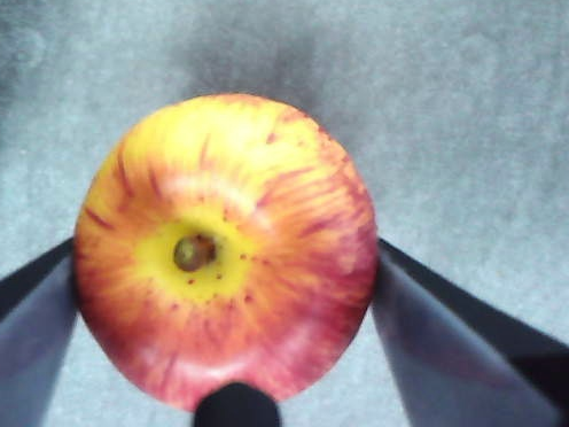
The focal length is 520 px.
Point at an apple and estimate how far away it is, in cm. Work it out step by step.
Location: (226, 259)
Endpoints: (75, 267), (376, 232)
Size in the image = √((376 − 75)² + (267 − 232)²) = 303 px
Real size ≈ 6.5 cm
Distance = focal length × real size / size in the image = 520 × 6.5 / 303 = 11.2 cm
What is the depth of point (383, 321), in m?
0.12
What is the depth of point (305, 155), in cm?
10.6
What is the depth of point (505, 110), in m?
0.15
